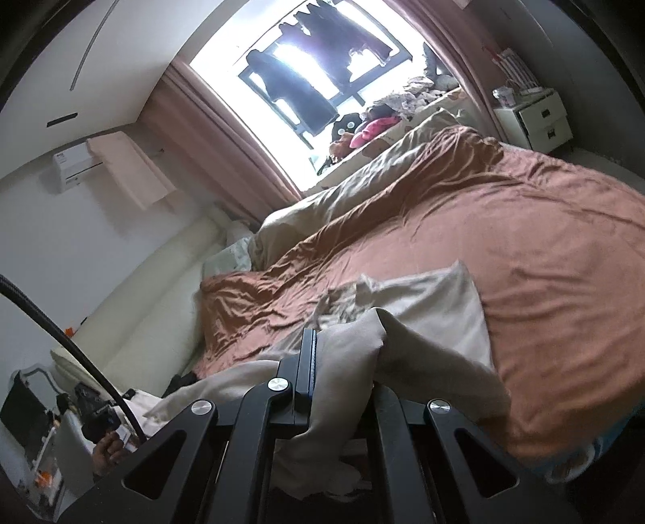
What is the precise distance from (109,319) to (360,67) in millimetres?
2579

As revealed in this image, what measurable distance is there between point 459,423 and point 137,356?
1566mm

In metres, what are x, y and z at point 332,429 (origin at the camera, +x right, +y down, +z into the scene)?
(0.005, 0.053, 0.074)

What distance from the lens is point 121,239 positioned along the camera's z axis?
137.7cm

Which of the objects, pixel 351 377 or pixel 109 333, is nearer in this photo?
pixel 351 377

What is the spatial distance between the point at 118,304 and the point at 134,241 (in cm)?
49.0

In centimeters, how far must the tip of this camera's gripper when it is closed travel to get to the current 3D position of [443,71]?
215.5

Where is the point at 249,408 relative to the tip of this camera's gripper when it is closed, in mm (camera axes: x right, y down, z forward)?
(-23, 8, -57)

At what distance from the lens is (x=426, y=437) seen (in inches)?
2.49

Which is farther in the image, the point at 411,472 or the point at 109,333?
the point at 109,333

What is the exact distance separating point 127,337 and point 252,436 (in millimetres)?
1572

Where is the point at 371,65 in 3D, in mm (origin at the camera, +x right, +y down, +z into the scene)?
(440, -1695, 1568)

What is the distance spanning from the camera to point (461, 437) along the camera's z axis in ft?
0.185

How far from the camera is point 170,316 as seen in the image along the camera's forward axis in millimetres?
1402

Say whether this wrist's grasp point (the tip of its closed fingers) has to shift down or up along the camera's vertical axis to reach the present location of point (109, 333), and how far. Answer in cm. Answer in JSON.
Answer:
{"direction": "down", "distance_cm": 32.3}

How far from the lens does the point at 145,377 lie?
3.556ft

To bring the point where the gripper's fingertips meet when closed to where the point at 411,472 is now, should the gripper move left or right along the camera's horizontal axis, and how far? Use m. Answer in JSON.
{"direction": "right", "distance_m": 0.022}

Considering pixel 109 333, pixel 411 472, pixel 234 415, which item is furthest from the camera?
pixel 109 333

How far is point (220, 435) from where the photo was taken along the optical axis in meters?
0.066

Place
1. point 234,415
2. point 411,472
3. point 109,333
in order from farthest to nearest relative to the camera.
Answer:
1. point 109,333
2. point 234,415
3. point 411,472

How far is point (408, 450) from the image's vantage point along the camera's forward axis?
53 millimetres

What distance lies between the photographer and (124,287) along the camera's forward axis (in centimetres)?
128.6

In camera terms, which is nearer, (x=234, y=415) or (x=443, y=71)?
(x=234, y=415)

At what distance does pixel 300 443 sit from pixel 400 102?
1768 mm

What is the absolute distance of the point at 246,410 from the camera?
0.232 ft

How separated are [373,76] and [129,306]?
2477mm

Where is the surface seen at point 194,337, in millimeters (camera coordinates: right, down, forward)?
(-768, 415, 1420)
